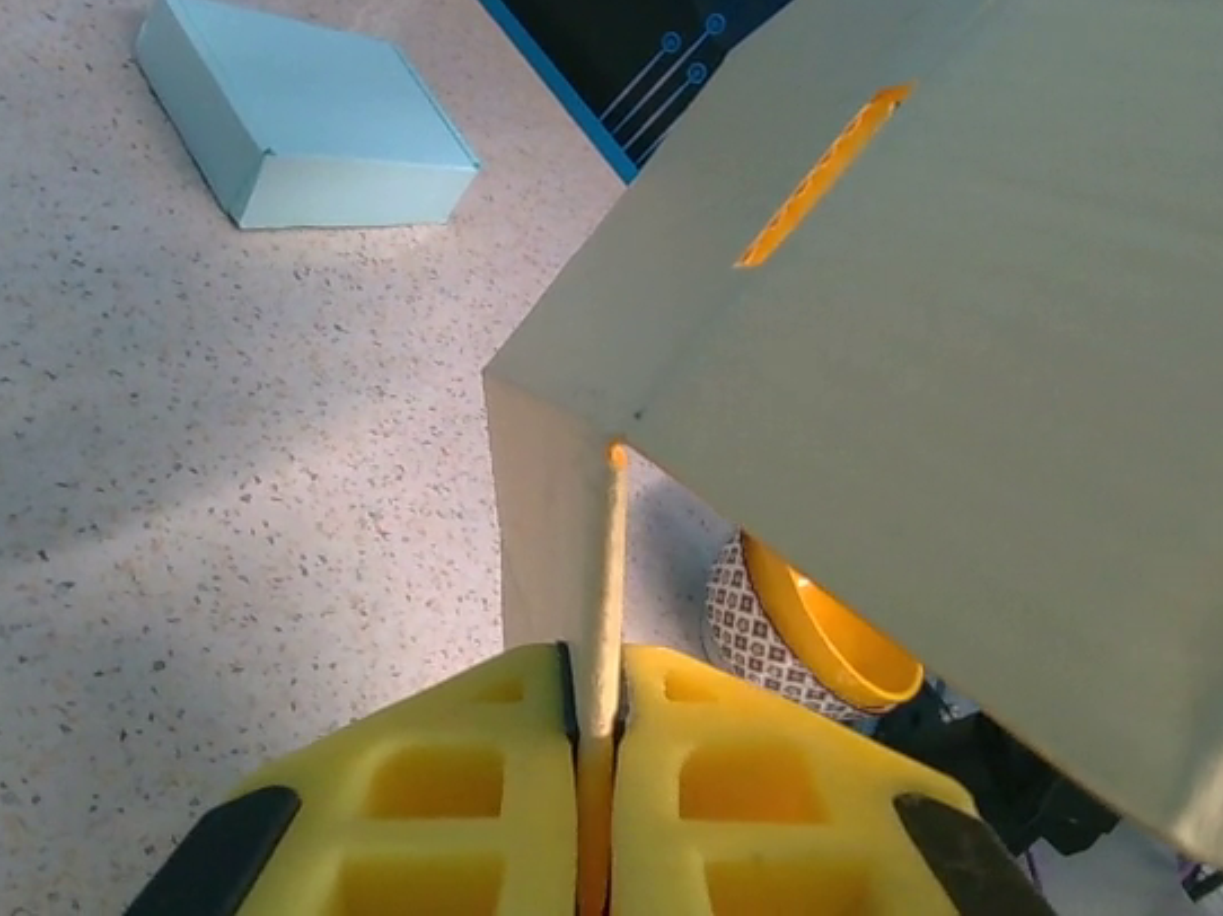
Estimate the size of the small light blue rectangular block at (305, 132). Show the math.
Real size ≈ 16.5 cm
Edge pixels: (157, 96), (475, 173)
Size in the image = √((475 − 157)² + (173 − 96)²) = 327 px
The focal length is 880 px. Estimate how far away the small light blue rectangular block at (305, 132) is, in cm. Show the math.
Distance = focal length × real size ÷ size in the image = 880 × 16.5 ÷ 327 = 44.4 cm
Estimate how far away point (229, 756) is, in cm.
26.6
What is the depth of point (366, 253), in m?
0.459
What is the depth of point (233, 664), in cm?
28.4
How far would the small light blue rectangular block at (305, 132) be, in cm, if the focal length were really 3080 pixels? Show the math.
Distance = focal length × real size ÷ size in the image = 3080 × 16.5 ÷ 327 = 155.4 cm
